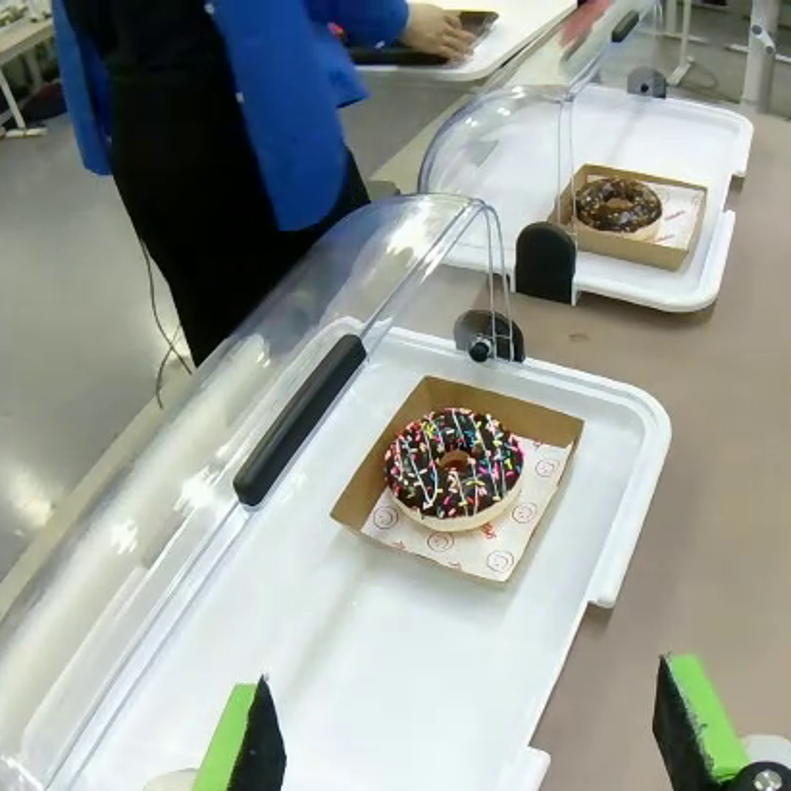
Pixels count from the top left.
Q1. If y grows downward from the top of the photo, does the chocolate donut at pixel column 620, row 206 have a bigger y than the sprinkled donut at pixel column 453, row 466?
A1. No.

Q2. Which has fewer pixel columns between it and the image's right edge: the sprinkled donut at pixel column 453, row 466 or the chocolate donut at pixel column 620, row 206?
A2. The chocolate donut.

